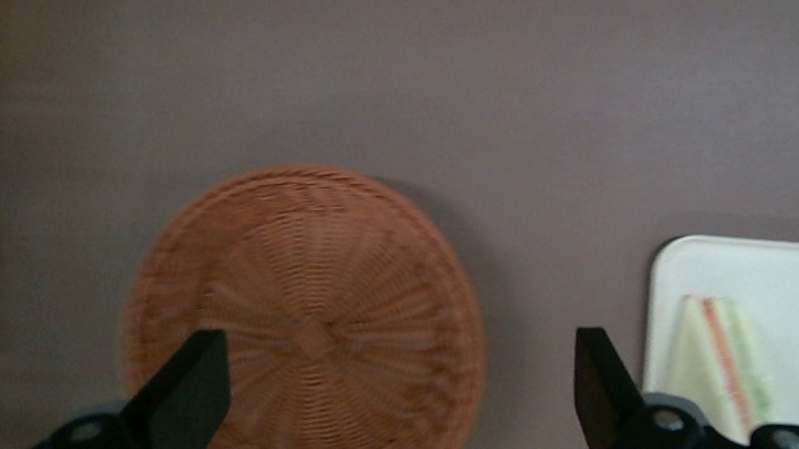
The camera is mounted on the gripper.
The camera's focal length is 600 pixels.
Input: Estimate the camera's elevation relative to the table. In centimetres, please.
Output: 51.4
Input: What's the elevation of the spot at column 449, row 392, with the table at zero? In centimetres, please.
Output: 3.8
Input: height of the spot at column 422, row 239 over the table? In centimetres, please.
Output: 4.9
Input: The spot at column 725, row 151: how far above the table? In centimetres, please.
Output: 0.0
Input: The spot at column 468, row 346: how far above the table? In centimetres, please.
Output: 5.3
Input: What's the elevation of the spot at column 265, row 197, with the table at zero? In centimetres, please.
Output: 3.5
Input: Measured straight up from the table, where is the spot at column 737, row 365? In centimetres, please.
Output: 1.6
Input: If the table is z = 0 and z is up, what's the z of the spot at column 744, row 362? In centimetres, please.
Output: 1.6
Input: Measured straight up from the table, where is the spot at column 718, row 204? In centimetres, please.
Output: 0.0
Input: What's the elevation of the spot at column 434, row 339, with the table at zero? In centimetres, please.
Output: 1.8
